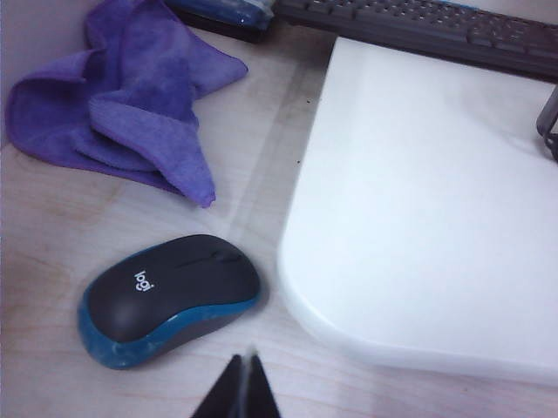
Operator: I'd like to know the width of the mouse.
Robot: about 5.5 cm
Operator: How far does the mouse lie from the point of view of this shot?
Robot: about 19.8 cm
